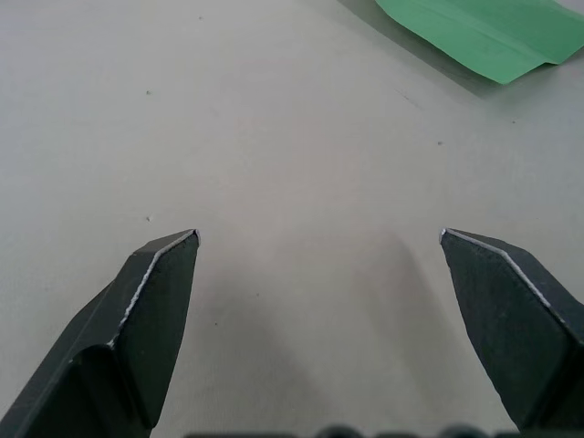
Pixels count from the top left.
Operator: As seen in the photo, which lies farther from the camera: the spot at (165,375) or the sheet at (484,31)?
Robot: sheet at (484,31)
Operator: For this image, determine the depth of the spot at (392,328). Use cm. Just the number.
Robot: 11.2
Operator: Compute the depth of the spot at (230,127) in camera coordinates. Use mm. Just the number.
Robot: 152
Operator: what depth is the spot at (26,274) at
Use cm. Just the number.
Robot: 11.7
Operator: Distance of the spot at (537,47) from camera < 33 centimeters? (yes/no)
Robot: yes
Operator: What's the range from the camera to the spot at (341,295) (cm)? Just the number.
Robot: 11.7
